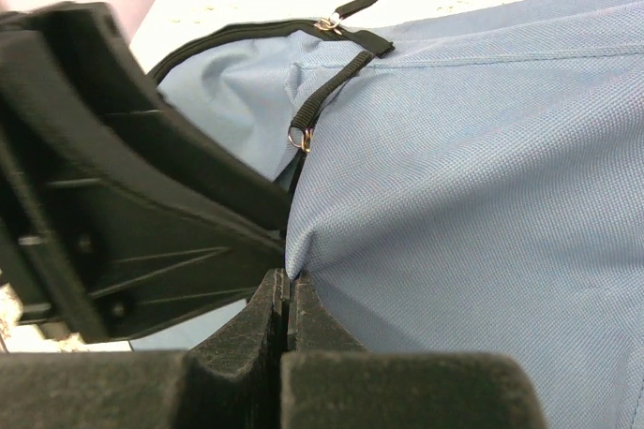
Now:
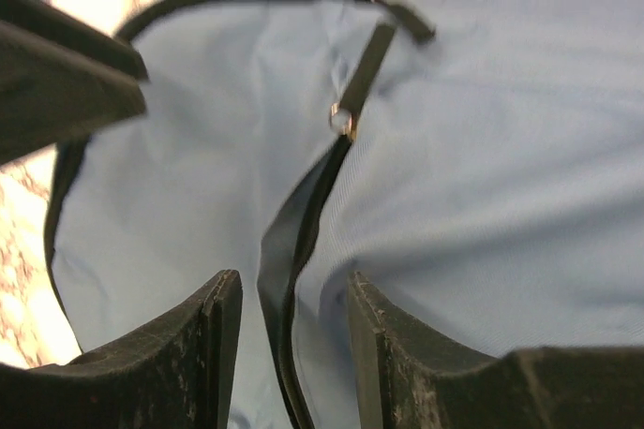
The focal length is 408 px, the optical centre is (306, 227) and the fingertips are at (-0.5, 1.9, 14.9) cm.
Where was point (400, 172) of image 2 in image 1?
[357, 155]
